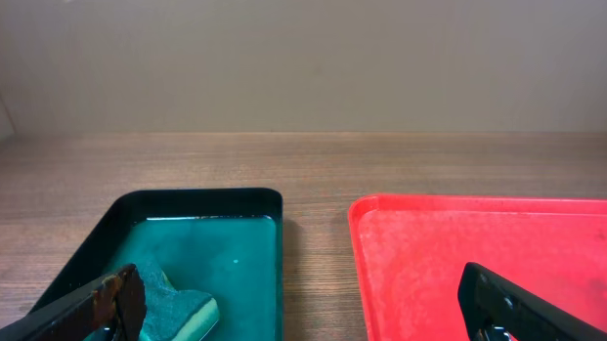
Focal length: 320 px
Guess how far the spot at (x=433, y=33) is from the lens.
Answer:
About 531 millimetres from the camera.
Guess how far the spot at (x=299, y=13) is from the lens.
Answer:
About 509 millimetres from the camera.
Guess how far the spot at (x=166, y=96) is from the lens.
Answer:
About 576 millimetres from the camera.
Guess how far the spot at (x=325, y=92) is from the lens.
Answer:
About 579 millimetres from the camera.
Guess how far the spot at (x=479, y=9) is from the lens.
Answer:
About 513 millimetres from the camera.
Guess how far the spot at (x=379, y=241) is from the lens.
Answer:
About 351 millimetres from the camera.
